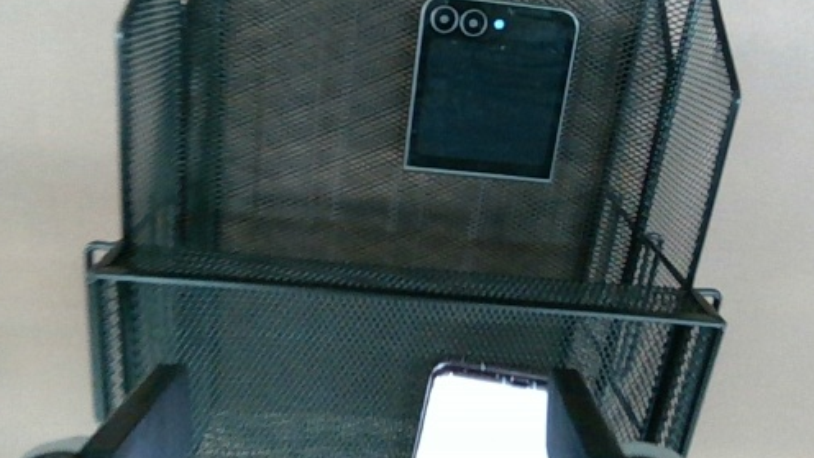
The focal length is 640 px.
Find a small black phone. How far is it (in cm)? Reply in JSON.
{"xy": [493, 91], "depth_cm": 29.1}
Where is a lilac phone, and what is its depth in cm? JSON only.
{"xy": [484, 450], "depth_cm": 27.6}
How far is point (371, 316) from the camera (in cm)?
40.9
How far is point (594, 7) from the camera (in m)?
0.36
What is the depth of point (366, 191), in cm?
39.0
